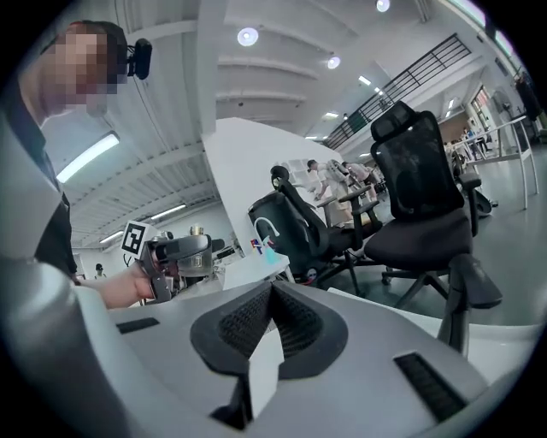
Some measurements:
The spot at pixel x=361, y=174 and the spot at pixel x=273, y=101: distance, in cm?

Around 462.7 centimeters.

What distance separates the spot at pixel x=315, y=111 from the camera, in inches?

Its depth is about 184.3 inches.

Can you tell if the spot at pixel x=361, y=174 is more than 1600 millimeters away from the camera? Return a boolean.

true

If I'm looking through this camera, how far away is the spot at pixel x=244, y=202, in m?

1.871 meters, roughly.

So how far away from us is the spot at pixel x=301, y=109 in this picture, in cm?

About 502.0 centimeters from the camera.

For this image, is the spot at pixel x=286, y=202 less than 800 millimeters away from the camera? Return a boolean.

false

